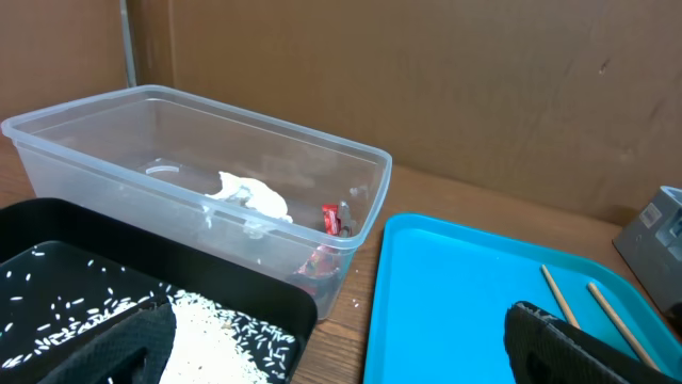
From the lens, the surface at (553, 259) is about 0.433 m away.
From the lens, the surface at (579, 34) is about 0.468 m away.
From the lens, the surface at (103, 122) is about 0.370 m away.
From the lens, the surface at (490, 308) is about 0.346 m away.
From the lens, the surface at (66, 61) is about 0.561 m away.
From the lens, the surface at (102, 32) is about 0.609 m away.
